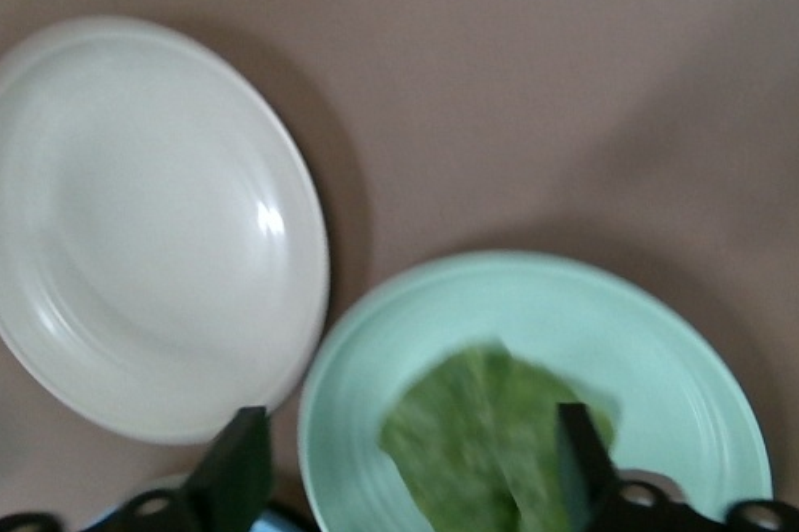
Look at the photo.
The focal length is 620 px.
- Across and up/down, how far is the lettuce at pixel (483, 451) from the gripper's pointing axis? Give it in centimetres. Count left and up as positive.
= (-2.3, -5.2)
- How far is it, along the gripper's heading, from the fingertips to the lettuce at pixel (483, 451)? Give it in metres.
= 0.079
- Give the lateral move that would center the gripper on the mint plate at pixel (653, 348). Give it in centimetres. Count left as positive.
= -9.0
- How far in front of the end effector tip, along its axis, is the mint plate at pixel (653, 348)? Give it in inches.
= 3.1
